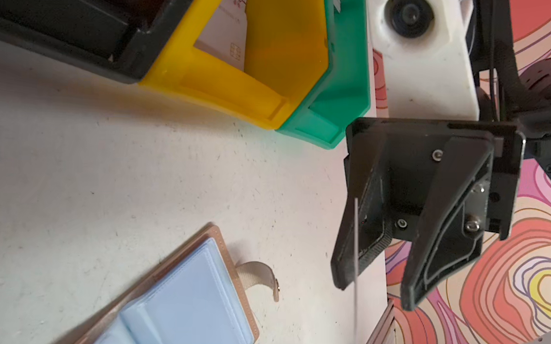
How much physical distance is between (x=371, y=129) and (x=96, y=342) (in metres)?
0.175

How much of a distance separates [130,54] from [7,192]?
7.2 cm

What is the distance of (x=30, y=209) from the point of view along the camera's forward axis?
16.5 centimetres

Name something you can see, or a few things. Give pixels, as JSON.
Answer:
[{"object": "card", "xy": [357, 306]}]

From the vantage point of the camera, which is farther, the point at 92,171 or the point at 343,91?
the point at 343,91

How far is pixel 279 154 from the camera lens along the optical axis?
341 mm

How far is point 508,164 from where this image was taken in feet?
0.534

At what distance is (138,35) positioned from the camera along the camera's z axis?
0.540ft

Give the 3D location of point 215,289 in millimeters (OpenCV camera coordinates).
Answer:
(-39, 77, 236)

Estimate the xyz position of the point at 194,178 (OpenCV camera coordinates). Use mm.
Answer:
(-52, 5, 243)

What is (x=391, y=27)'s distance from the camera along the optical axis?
147 mm

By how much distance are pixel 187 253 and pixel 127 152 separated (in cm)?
6.9

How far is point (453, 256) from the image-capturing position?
0.523 ft

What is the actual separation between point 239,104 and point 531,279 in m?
0.683

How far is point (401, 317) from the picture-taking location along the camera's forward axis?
708 mm

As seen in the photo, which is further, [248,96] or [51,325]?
[248,96]

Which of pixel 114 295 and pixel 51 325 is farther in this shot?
pixel 114 295

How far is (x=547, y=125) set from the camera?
0.618ft
